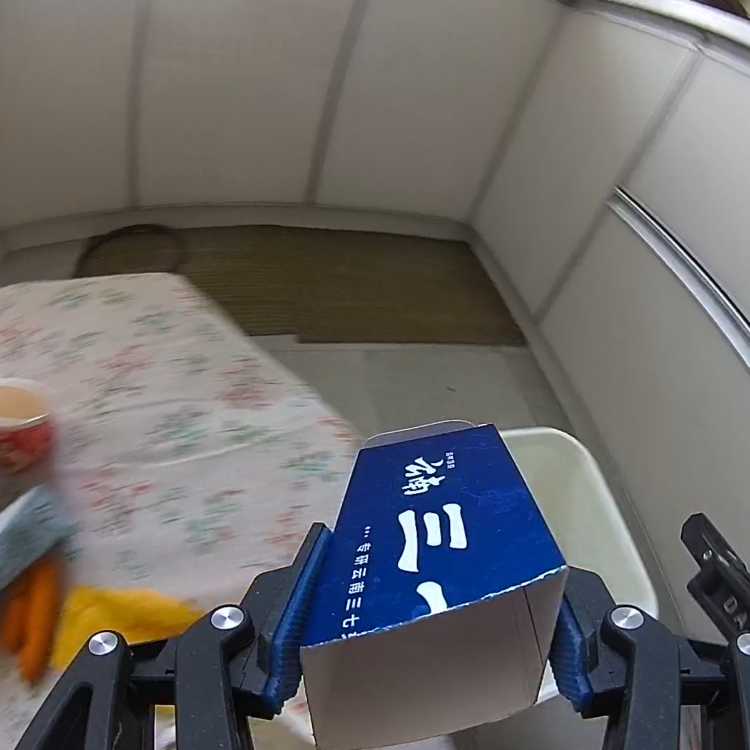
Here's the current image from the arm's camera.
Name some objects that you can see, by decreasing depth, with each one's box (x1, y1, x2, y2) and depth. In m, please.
- brown woven mat: [78, 226, 524, 345], 0.829 m
- yellow cloth: [51, 585, 201, 669], 0.203 m

